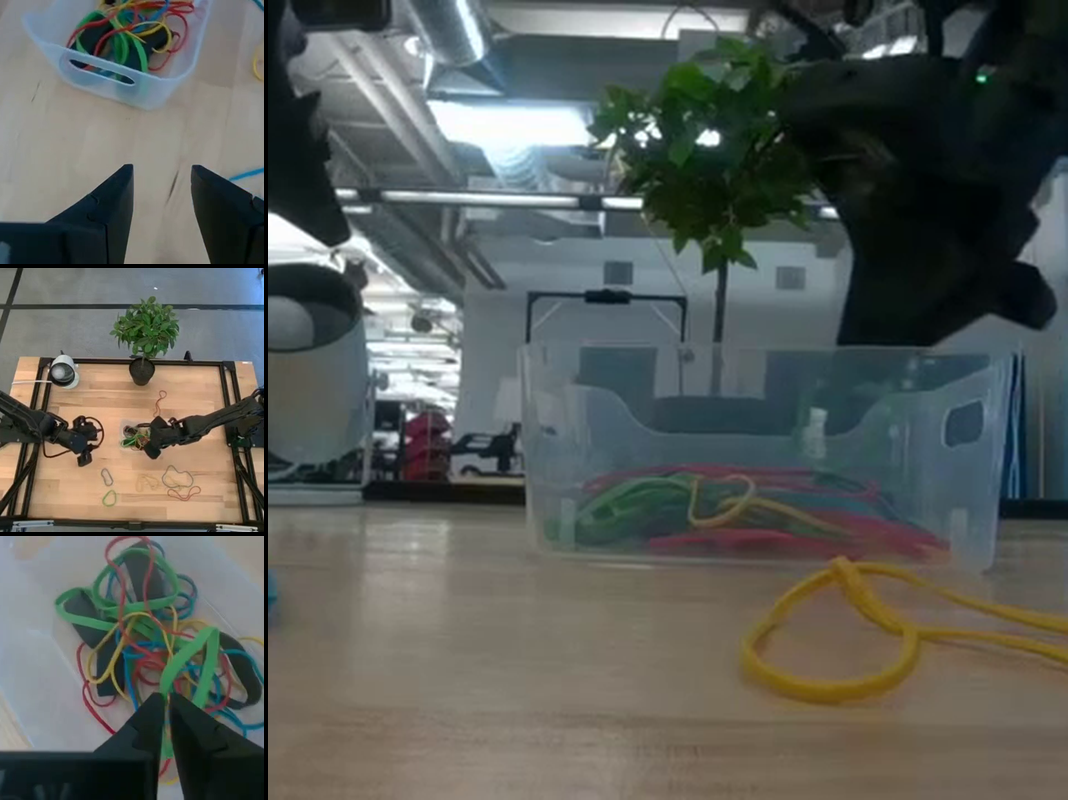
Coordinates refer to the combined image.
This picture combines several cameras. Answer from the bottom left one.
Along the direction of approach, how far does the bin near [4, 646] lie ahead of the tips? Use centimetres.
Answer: roughly 11.4 cm
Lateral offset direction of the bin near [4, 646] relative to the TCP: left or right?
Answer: left
